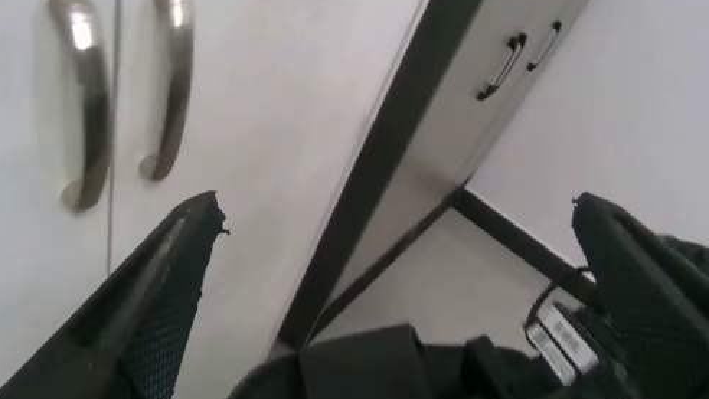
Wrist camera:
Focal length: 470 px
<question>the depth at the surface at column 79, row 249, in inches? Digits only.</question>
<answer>8.0</answer>
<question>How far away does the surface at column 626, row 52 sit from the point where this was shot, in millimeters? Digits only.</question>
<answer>980</answer>
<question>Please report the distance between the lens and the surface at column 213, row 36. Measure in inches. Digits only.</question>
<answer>9.1</answer>
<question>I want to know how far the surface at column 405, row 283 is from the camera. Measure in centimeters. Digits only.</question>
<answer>112.7</answer>
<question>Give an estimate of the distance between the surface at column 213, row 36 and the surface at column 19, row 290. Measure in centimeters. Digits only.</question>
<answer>14.0</answer>
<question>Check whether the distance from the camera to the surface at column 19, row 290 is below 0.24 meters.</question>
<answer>Yes</answer>
